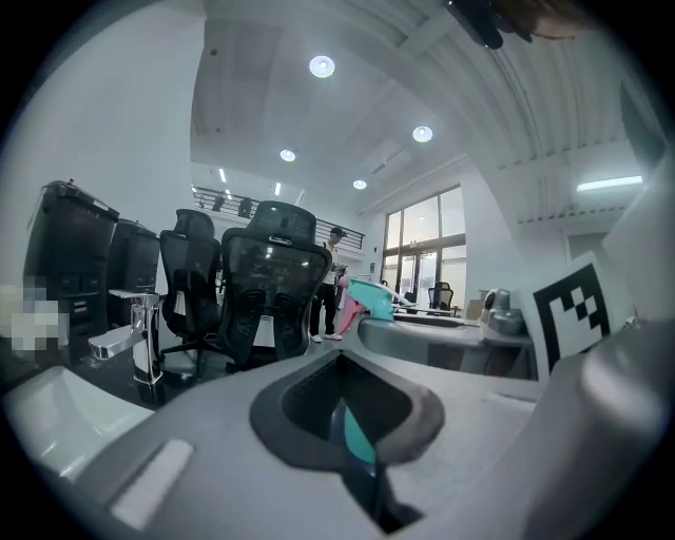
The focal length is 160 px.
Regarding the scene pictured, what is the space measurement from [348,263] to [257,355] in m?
6.177

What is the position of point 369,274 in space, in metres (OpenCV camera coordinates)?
(1.254, 0.177, 6.342)

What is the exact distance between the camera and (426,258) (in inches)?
182.76

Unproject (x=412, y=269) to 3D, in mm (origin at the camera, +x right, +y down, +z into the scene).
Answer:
(2480, -30, 5030)

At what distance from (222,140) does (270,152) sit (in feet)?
5.963

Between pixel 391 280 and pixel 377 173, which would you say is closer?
pixel 377 173

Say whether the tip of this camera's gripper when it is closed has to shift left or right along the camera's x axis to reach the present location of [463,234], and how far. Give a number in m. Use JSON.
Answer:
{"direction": "right", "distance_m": 3.370}

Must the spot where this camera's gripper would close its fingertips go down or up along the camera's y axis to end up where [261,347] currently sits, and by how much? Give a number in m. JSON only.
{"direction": "down", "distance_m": 0.315}

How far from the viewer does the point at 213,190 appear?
4802 mm

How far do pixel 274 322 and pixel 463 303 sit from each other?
4.113m

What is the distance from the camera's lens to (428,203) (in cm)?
475.9

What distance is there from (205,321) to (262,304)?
50.8 cm

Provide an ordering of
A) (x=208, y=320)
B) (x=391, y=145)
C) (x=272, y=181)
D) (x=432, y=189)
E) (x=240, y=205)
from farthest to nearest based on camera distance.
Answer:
(x=272, y=181)
(x=240, y=205)
(x=432, y=189)
(x=391, y=145)
(x=208, y=320)

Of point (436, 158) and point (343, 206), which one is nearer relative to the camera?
point (436, 158)

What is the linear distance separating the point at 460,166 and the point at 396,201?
2623 mm

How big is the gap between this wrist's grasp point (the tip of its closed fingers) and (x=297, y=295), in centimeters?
71.8

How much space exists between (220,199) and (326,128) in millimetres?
4444

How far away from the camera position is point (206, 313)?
0.836 m

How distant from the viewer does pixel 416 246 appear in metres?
5.000

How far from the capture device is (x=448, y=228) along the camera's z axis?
4037 millimetres

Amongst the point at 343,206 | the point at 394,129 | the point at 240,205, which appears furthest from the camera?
the point at 343,206

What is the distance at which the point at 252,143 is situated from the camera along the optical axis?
422.8cm

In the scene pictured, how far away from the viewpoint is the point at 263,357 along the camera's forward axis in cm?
67.3

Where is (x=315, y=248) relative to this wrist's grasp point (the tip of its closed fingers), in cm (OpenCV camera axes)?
(-11.4, -15.6, 62.3)

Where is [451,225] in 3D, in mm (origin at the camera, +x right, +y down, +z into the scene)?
(3282, -1313, 3958)

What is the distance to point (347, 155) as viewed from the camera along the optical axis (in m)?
4.618

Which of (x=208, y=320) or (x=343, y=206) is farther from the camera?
(x=343, y=206)
